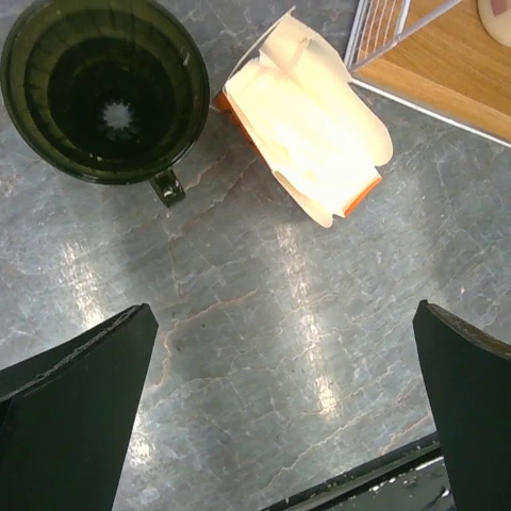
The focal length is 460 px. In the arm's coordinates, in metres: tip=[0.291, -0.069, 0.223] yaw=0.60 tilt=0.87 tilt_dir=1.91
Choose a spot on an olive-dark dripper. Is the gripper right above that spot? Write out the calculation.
Olive-dark dripper: at (103, 77)
Spot straight below the gripper: (204, 268)
Offset right in the image ~ -0.068 m
Offset up in the image ~ 0.128 m
Image right, in the arm's axes = (cos(yaw), sin(yaw)) = (cos(0.60), sin(0.60)) = (0.825, 0.565)
Image up, in the arm's axes = (-sin(yaw), cos(yaw)) = (-0.565, 0.825)
Move = offset right * image right + offset up * image up = -0.068 * (0.825, 0.565) + 0.128 * (-0.565, 0.825) = (-0.128, 0.067) m
Goal = tip + move = (0.291, -0.069) + (-0.128, 0.067) = (0.163, -0.002) m
Length of the move = sqrt((-0.128)**2 + 0.067**2) = 0.144 m
Lined up (within 0.02 m)? 0.144 >= 0.02, so no
